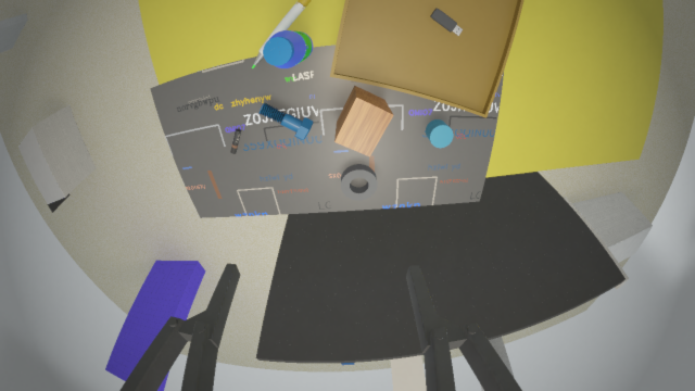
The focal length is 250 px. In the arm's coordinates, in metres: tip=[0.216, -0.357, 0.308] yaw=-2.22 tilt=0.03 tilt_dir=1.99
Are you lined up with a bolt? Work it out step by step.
Bolt: at (288, 121)
Where the gripper would land: (337, 105)
Offset right in the picture ≈ -0.070 m
Offset up in the picture ≈ -0.015 m
Picture right, in the arm's axes = (cos(yaw), sin(yaw)) = (cos(-2.22), sin(-2.22)) = (-0.605, -0.797)
Picture up, in the arm's axes = (-sin(yaw), cos(yaw)) = (0.797, -0.605)
Move = offset right × picture right + offset up × picture up = -0.070 × (-0.605, -0.797) + (-0.015) × (0.797, -0.605) = (0.030, 0.065) m
Goal = tip + move = (0.216, -0.357) + (0.030, 0.065) = (0.246, -0.292) m
Distance to move = √(0.030² + 0.065²) = 0.072 m
Lined up (within 0.02 m)? 0.072 ≥ 0.02, so no
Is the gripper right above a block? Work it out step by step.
Block: at (363, 121)
Where the gripper would land: (337, 105)
Offset right in the picture ≈ 0.034 m
Offset up in the picture ≈ 0.002 m
Picture right, in the arm's axes = (cos(yaw), sin(yaw)) = (cos(-2.22), sin(-2.22)) = (-0.605, -0.797)
Picture up, in the arm's axes = (-sin(yaw), cos(yaw)) = (0.797, -0.605)
Move = offset right × picture right + offset up × picture up = 0.034 × (-0.605, -0.797) + 0.002 × (0.797, -0.605) = (-0.019, -0.028) m
Goal = tip + move = (0.216, -0.357) + (-0.019, -0.028) = (0.197, -0.385) m
Distance to move = √((-0.019)² + (-0.028)²) = 0.034 m
Lined up (within 0.02 m)? 0.034 ≥ 0.02, so no
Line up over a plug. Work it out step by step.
Plug: at (445, 22)
Where the gripper would land: (337, 105)
Offset right in the picture ≈ 0.148 m
Offset up in the picture ≈ 0.137 m
Picture right, in the arm's axes = (cos(yaw), sin(yaw)) = (cos(-2.22), sin(-2.22)) = (-0.605, -0.797)
Picture up, in the arm's axes = (-sin(yaw), cos(yaw)) = (0.797, -0.605)
Move = offset right × picture right + offset up × picture up = 0.148 × (-0.605, -0.797) + 0.137 × (0.797, -0.605) = (0.020, -0.201) m
Goal = tip + move = (0.216, -0.357) + (0.020, -0.201) = (0.236, -0.558) m
Distance to move = √(0.020² + (-0.201)²) = 0.202 m
Lined up before moving (within 0.02 m)? 0.202 ≥ 0.02, so no
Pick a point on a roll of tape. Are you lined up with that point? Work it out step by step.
Roll of tape: at (358, 190)
Where the gripper would land: (337, 105)
Offset right in the picture ≈ 0.038 m
Offset up in the picture ≈ -0.147 m
Picture right, in the arm's axes = (cos(yaw), sin(yaw)) = (cos(-2.22), sin(-2.22)) = (-0.605, -0.797)
Picture up, in the arm's axes = (-sin(yaw), cos(yaw)) = (0.797, -0.605)
Move = offset right × picture right + offset up × picture up = 0.038 × (-0.605, -0.797) + (-0.147) × (0.797, -0.605) = (-0.140, 0.059) m
Goal = tip + move = (0.216, -0.357) + (-0.140, 0.059) = (0.076, -0.298) m
Distance to move = √((-0.140)² + 0.059²) = 0.152 m
Lined up (within 0.02 m)? 0.152 ≥ 0.02, so no
